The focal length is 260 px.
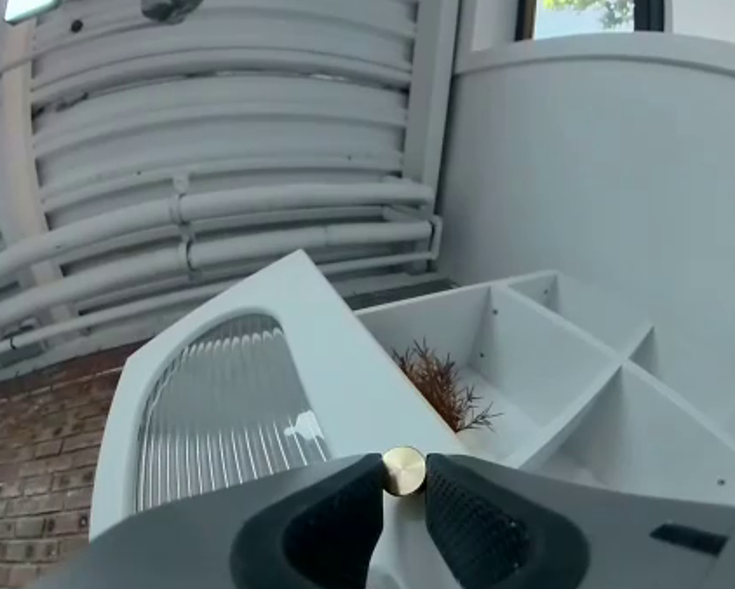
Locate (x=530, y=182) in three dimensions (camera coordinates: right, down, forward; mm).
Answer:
(600, -442, 857)

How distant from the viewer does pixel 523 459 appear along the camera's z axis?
19.5 cm

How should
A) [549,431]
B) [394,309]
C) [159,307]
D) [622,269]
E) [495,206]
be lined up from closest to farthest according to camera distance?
[549,431]
[394,309]
[622,269]
[159,307]
[495,206]

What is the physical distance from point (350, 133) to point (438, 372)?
4.183 feet

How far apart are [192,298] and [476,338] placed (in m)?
0.951

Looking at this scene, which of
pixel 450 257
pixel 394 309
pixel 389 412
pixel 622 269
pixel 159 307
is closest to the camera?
pixel 389 412

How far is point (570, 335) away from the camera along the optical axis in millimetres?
397

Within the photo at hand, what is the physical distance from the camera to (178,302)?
86.5 cm

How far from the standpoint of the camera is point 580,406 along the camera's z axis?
9.67 inches

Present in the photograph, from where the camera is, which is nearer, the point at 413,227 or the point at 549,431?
the point at 549,431

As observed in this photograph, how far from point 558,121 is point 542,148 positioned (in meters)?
0.115

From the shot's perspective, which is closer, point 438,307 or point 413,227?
point 438,307

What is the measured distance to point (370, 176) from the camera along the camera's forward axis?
1.386 m

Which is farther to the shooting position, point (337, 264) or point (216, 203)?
point (337, 264)

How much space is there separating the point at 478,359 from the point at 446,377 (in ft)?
0.911

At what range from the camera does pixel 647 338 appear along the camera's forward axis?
424mm

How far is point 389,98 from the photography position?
1.234m

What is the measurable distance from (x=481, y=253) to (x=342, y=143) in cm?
86.6

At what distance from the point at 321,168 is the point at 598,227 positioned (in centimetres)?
119.6

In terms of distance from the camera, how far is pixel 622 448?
29.1 cm

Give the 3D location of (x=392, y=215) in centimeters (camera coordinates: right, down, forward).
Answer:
(12.9, -42.4, 138.4)

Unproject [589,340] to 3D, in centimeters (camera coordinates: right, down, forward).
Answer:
(39.5, 7.5, 36.9)

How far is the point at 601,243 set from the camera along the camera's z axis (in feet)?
2.117
